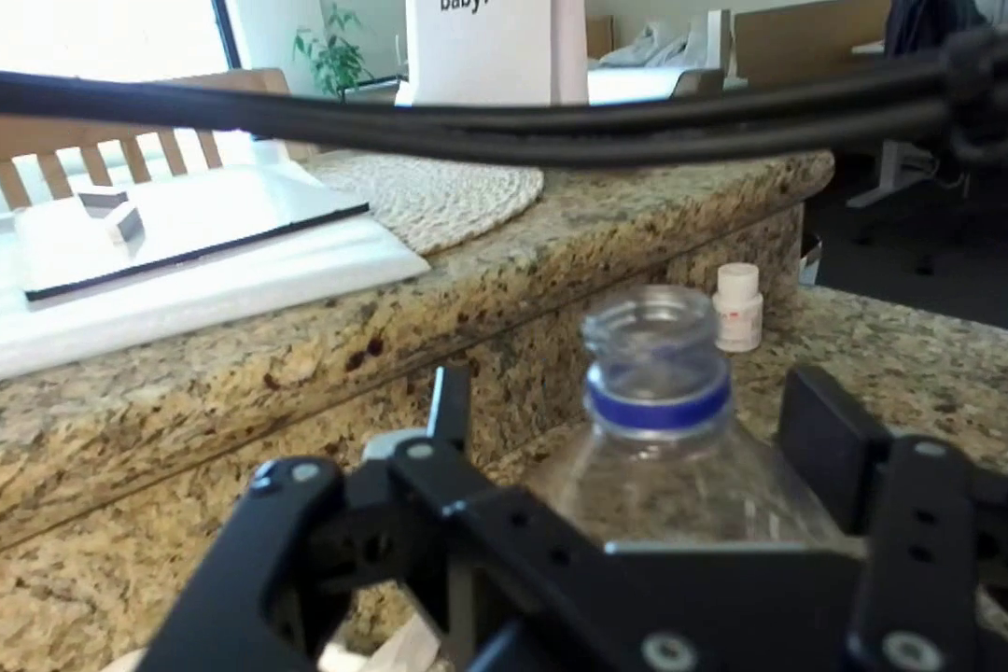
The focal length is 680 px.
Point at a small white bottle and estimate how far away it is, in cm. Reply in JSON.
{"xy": [738, 322], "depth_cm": 47.6}
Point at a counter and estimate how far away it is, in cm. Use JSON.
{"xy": [922, 374], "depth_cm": 43.6}
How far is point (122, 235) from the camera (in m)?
0.43
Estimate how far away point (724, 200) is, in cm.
45.4
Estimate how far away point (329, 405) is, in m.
0.31
